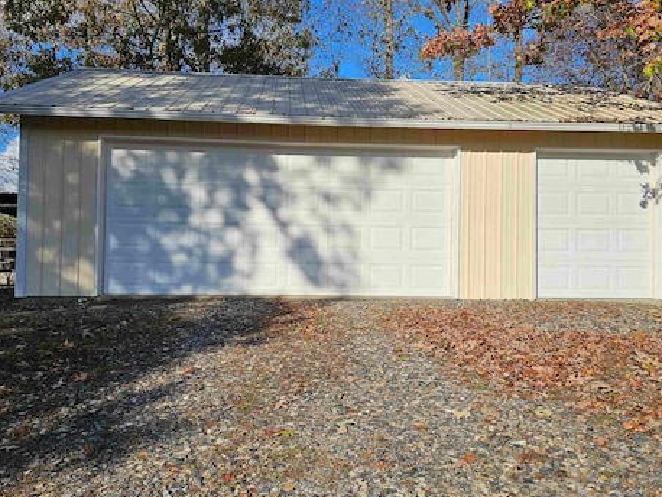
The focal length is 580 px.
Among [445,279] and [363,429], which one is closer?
[363,429]

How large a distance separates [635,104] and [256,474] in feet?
29.2

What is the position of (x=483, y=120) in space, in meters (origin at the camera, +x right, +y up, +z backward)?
(2.07, 1.73, -7.89)

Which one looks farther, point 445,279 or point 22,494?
point 445,279

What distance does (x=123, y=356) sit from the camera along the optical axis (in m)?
4.98

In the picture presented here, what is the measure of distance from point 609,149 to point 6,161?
80.2 feet

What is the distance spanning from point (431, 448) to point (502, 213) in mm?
5572

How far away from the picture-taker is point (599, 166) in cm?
834

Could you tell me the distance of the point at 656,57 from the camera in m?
6.93

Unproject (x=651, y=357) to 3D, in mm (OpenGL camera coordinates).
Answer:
(2710, -923, -4903)

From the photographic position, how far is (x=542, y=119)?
794cm

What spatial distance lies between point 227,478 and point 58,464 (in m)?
0.90

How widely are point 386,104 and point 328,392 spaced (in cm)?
595

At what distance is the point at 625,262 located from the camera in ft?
27.2

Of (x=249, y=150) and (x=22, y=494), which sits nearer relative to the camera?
(x=22, y=494)

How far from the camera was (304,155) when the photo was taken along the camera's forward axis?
8.25 metres

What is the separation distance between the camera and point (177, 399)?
395cm

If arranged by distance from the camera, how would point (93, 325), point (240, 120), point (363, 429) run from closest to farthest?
1. point (363, 429)
2. point (93, 325)
3. point (240, 120)

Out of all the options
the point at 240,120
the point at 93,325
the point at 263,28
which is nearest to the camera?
the point at 93,325

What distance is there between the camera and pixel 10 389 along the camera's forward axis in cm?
413

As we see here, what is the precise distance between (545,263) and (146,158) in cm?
578

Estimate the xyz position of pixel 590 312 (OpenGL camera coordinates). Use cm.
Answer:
(313, -78, -700)

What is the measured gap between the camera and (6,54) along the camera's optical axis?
54.3 ft
